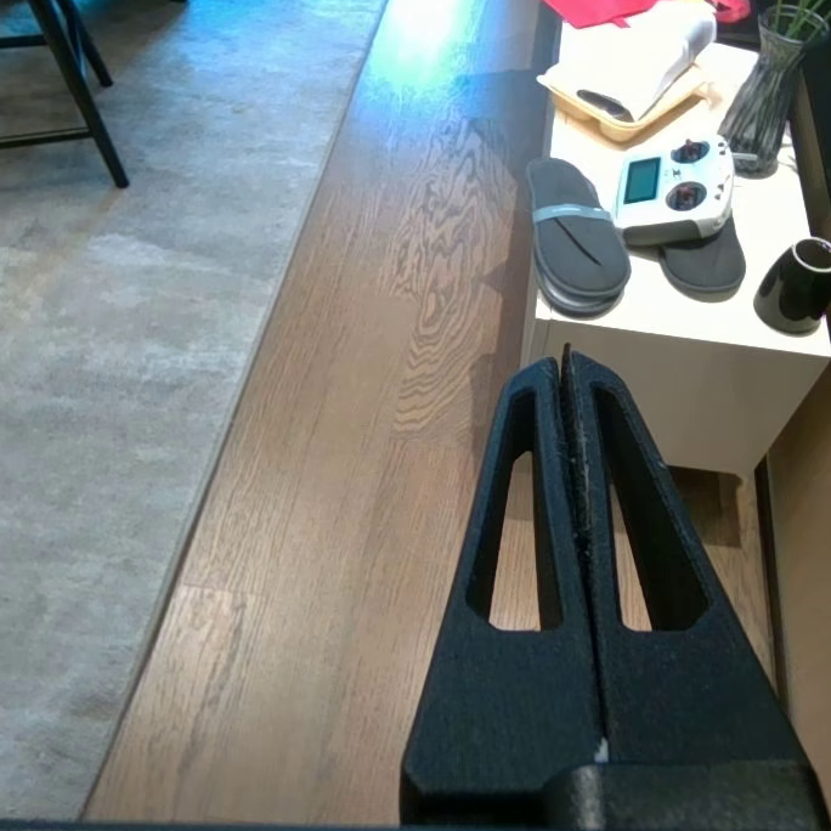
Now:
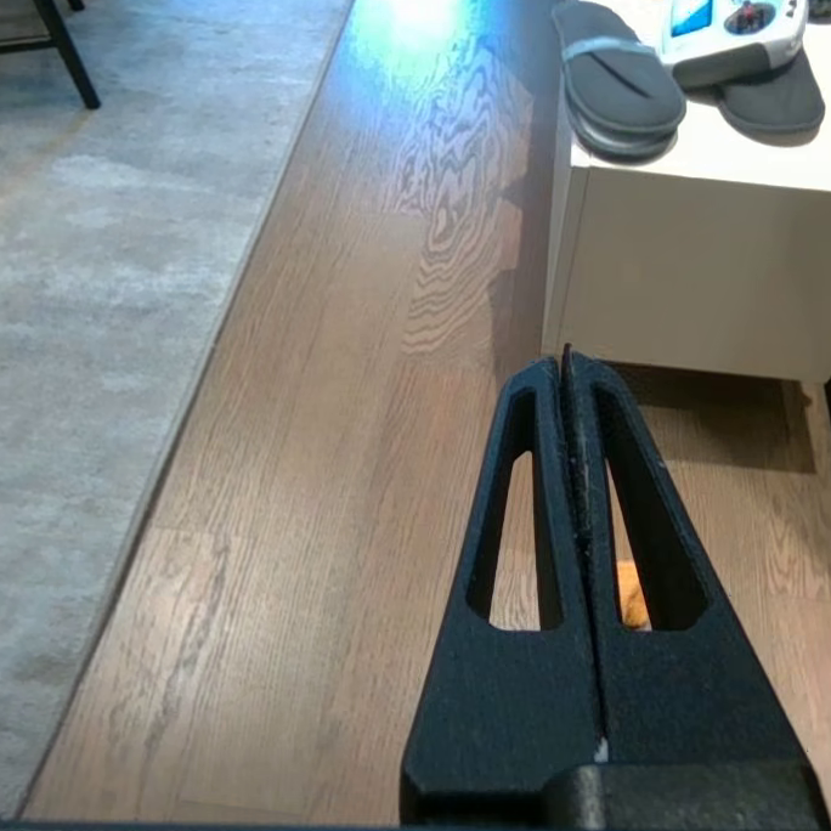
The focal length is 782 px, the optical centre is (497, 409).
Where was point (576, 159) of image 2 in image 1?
[539, 312]
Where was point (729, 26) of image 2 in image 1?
[669, 200]
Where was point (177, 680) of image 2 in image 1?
[203, 718]
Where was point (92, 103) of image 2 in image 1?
[122, 182]
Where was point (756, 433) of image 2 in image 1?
[692, 510]
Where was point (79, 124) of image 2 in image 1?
[110, 203]
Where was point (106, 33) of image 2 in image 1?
[132, 110]
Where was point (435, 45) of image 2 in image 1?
[430, 128]
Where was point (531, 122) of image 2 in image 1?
[514, 208]
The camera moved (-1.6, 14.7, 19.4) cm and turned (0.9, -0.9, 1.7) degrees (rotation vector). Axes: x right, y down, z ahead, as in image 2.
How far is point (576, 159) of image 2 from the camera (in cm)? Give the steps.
Match in image 1: (539, 312)
Lens distortion: small
Without the rotation = (539, 312) rotated by (-0.9, 0.9, -1.7) degrees = (549, 323)
Disparity in y = 323 - 159 = 164 px
Pixels from centre = 323 - 409 = -86 px
Depth = (focal length * move down - pixels from centre * move ahead) / disparity = (782 * 14.7 - (-86) * 19.4) / 164 = (11495.4 - (-1668.4)) / 164 = 13163.8 / 164 = 80.3 cm
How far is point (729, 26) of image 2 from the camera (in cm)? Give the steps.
Match in image 1: (669, 200)
Lens distortion: small
Without the rotation = (669, 200) rotated by (-0.9, 0.9, -1.7) degrees = (675, 207)
Disparity in y = 207 - 26 = 181 px
Pixels from centre = 207 - 409 = -202 px
Depth = (focal length * move down - pixels from centre * move ahead) / disparity = (782 * 14.7 - (-202) * 19.4) / 181 = (11495.4 - (-3918.8)) / 181 = 15414.2 / 181 = 85.2 cm
